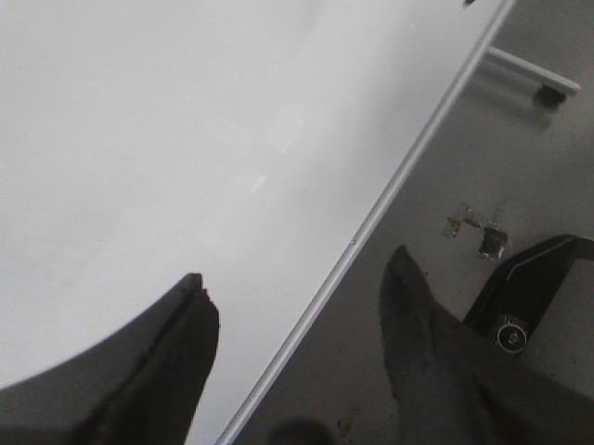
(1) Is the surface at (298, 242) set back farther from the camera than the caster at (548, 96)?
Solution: no
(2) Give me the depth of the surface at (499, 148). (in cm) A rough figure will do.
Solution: approx. 114 cm
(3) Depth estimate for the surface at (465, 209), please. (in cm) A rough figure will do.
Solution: approx. 112 cm
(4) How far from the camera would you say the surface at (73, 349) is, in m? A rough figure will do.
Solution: approx. 0.31 m
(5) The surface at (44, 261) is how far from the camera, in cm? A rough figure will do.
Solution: approx. 28 cm
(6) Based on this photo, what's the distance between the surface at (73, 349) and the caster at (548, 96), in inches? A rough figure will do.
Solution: approx. 47 in
